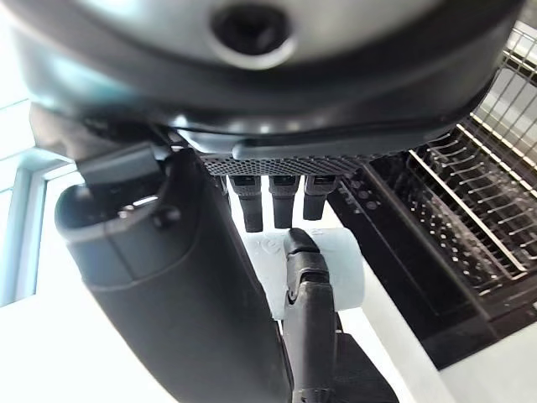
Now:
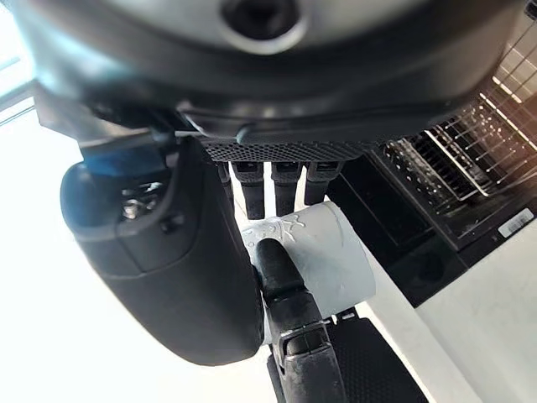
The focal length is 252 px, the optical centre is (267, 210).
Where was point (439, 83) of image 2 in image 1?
on the gripper
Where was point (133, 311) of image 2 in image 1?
on the gripper
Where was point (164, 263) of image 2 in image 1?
on the gripper
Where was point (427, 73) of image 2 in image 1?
on the gripper
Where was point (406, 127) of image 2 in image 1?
on the gripper
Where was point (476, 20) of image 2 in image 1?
on the gripper
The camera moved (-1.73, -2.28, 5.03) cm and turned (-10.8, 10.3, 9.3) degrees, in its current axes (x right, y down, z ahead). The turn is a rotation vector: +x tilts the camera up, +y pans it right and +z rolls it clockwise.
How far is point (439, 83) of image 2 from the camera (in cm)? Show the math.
Same point in image 1: it moves with the camera, so can't triangulate
Estimated depth ~ 5.0 cm
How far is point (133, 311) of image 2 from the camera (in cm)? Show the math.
Same point in image 1: it moves with the camera, so can't triangulate
Estimated depth ~ 6.1 cm
